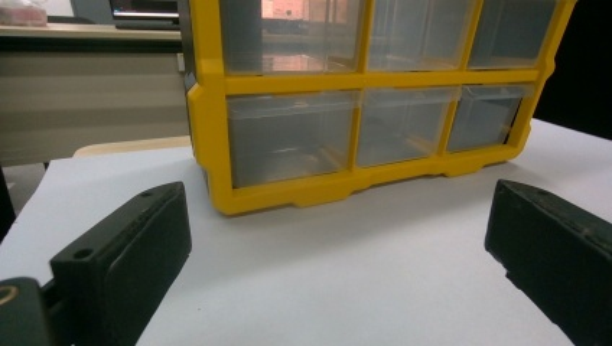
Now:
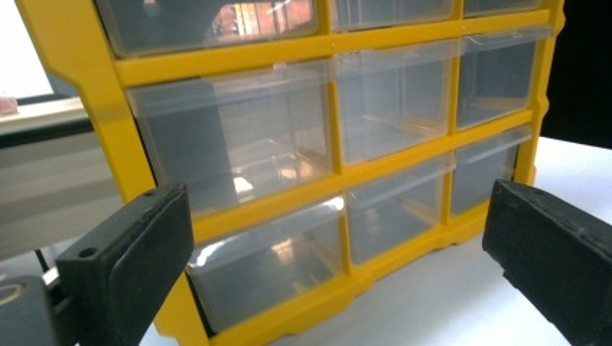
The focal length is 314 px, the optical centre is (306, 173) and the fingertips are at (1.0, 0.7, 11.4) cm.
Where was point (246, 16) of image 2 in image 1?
out of view
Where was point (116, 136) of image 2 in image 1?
out of view
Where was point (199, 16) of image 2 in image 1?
out of view
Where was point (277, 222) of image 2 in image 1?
[303, 96]
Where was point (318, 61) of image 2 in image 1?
out of view
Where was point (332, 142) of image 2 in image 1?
[361, 47]
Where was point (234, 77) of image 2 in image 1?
out of view
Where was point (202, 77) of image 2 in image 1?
out of view
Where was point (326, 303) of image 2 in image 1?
[328, 188]
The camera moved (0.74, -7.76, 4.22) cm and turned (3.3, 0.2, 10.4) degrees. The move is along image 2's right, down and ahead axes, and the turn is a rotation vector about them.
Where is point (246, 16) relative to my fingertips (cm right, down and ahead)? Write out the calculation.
In image 1: out of view, so can't triangulate
Depth ≈ 17.1 cm
Right of the camera = (x − centre x) × depth ÷ focal length = (246 − 306) × 17.1 ÷ 314 = -3.3 cm
Down from the camera = (y − centre y) × depth ÷ focal length = (16 − 173) × 17.1 ÷ 314 = -8.6 cm
From the fingertips = (right, down, depth) − fingertips = (-3.3, -8.6, 17.1) − (1.0, 0.7, 11.4) = (-4.3, -9.3, 5.7) cm
Between the fingers? no
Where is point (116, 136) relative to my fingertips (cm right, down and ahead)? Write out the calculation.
In image 1: out of view, so can't triangulate
Depth ≈ 14.8 cm
Right of the camera = (x − centre x) × depth ÷ focal length = (116 − 306) × 14.8 ÷ 314 = -9.0 cm
Down from the camera = (y − centre y) × depth ÷ focal length = (136 − 173) × 14.8 ÷ 314 = -1.7 cm
From the fingertips = (right, down, depth) − fingertips = (-9.0, -1.7, 14.8) − (1.0, 0.7, 11.4) = (-10.0, -2.4, 3.4) cm
Between the fingers? no
